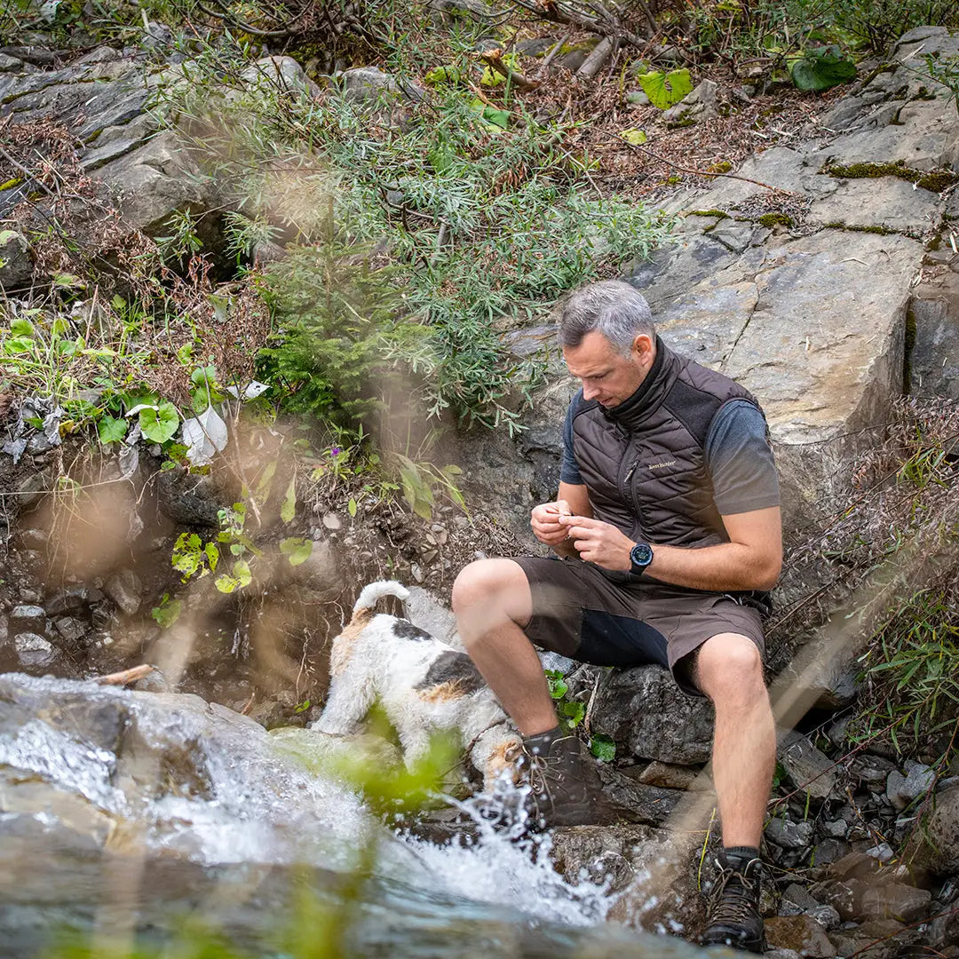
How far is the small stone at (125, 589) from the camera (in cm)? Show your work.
Edges: (126, 569), (126, 615)
Real size: about 22.7 cm
Size in the image = 615 - 569 = 46 px
Focal length: about 860 px
Distance from the camera = focal length * real size / size in the image = 860 * 22.7 / 46 = 424.4 cm
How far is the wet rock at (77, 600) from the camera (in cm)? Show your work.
Edges: (46, 602), (103, 597)
Real size: about 27.7 cm
Size in the image = sqrt((103 - 46)^2 + (602 - 597)^2) = 57 px
Distance from the camera = focal length * real size / size in the image = 860 * 27.7 / 57 = 417.9 cm
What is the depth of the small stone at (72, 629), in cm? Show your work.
Edges: (55, 627), (85, 627)
Real size: about 14.7 cm
Size in the image = 85 - 55 = 30 px
Distance from the camera = focal length * real size / size in the image = 860 * 14.7 / 30 = 421.4 cm
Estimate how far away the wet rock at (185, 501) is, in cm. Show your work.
Edges: (158, 496), (221, 496)
Real size: about 31.0 cm
Size in the image = 221 - 158 = 63 px
Distance from the camera = focal length * real size / size in the image = 860 * 31.0 / 63 = 423.2 cm
